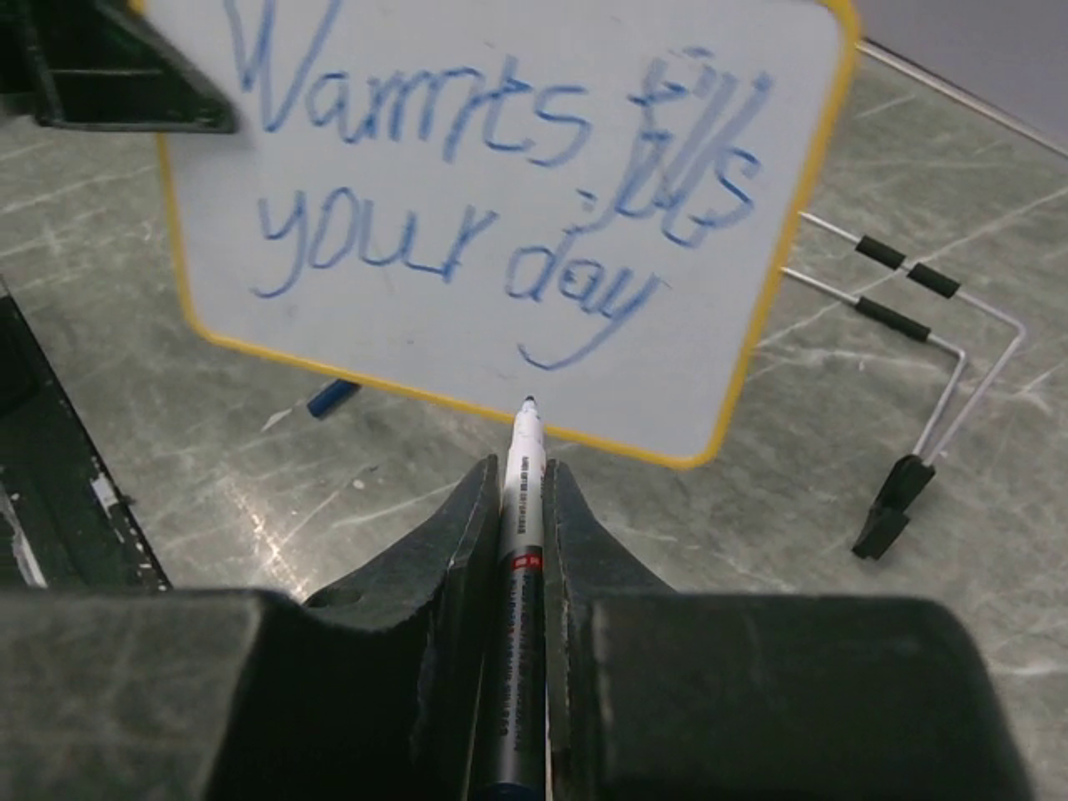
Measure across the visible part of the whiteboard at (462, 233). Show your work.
Actual size ≈ 30.0 cm
Opposite edges: (172, 233), (791, 233)
Size in pixels = 791 − 172 = 619 px
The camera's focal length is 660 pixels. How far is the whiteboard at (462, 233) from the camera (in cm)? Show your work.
Depth = focal length × actual size / size in pixels = 660 × 30.0 / 619 = 32.0 cm
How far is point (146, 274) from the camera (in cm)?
55.7
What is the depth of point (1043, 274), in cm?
47.6
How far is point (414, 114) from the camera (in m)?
0.280
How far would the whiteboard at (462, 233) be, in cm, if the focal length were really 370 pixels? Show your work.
Depth = focal length × actual size / size in pixels = 370 × 30.0 / 619 = 17.9 cm
